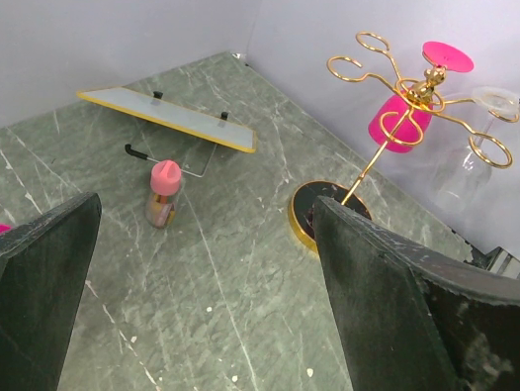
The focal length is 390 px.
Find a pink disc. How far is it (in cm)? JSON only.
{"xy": [446, 56], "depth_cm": 55.2}
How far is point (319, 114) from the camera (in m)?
0.927
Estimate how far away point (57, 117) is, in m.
0.741
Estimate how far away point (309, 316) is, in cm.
57.4
